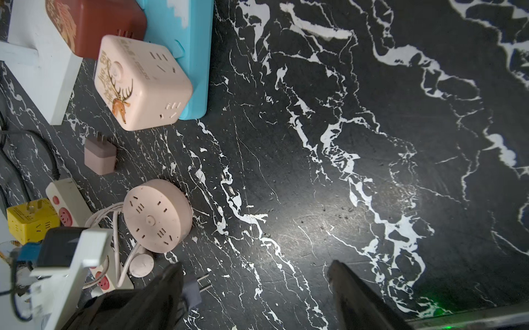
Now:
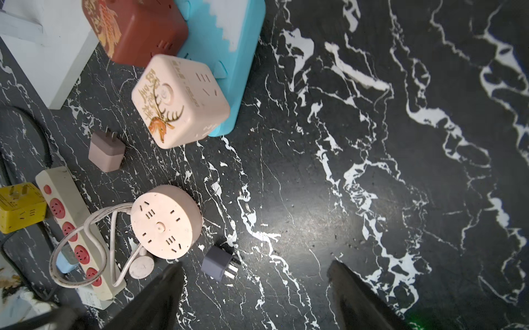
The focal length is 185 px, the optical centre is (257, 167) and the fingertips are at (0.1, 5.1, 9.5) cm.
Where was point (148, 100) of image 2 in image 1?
[107, 84]
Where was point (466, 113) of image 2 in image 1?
[441, 43]
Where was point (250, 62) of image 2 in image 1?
[208, 38]
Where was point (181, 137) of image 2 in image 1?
[142, 115]
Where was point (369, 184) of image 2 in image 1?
[349, 144]
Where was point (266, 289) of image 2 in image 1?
[262, 276]
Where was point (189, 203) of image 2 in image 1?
[176, 193]
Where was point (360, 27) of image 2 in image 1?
out of view
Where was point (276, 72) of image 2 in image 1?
[238, 45]
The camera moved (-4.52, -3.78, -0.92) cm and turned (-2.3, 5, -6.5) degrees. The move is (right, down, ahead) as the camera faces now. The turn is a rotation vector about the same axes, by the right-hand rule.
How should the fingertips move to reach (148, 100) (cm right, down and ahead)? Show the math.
In image 1: (107, 84)
Lens distortion: small
Corrected for the turn = (107, 84) rotated by (2.3, -5, 6.5) degrees = (87, 49)
Parallax in x = 87 − 148 = -61 px
Pixels from centre = 87 − 257 = -170 px
Depth = (focal length × move right − pixels from centre × move ahead) ÷ parallax = (185 × (-4.52) − (-170) × (-0.92)) ÷ (-61) = (-836.2 − 156.4) ÷ (-61) = -992.6 ÷ (-61) = 16.3 cm
Right of the camera ≈ -9.6 cm
Down from the camera ≈ -5.5 cm
Offset = (right, down, depth) − fingertips = (-9.6, -5.5, 16.3) − (0.1, 5.1, 9.5) = (-9.7, -10.6, 6.8) cm
Between the fingers? no
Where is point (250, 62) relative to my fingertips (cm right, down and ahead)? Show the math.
In image 1: (208, 38)
Lens distortion: small
Corrected for the turn = (208, 38) rotated by (2.3, -5, 6.5) degrees = (205, 17)
Parallax in x = 205 − 250 = -45 px
Pixels from centre = 205 − 257 = -52 px
Depth = (focal length × move right − pixels from centre × move ahead) ÷ parallax = (185 × (-4.52) − (-52) × (-0.92)) ÷ (-45) = (-836.2 − 47.84) ÷ (-45) = -884.04 ÷ (-45) = 19.6 cm
Right of the camera ≈ -0.8 cm
Down from the camera ≈ -10.4 cm
Offset = (right, down, depth) − fingertips = (-0.8, -10.4, 19.6) − (0.1, 5.1, 9.5) = (-0.9, -15.5, 10.1) cm
Between the fingers? no
